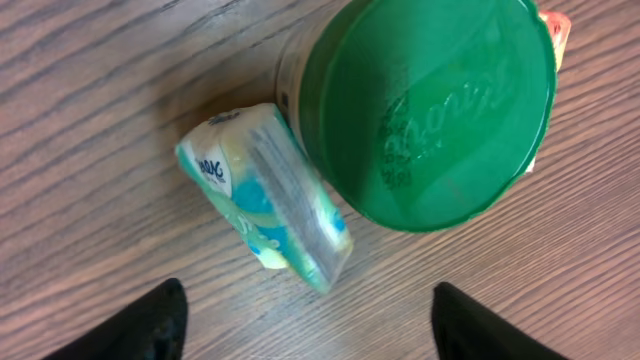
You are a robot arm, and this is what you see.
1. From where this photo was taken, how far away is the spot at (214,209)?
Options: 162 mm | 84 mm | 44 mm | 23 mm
162 mm
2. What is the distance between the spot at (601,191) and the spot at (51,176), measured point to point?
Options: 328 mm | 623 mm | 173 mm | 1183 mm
328 mm
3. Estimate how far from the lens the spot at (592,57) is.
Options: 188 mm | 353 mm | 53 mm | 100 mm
188 mm
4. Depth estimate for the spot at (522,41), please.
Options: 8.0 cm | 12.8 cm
8.0 cm
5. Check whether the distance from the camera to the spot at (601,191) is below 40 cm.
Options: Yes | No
Yes
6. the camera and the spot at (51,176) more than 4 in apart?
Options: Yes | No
Yes
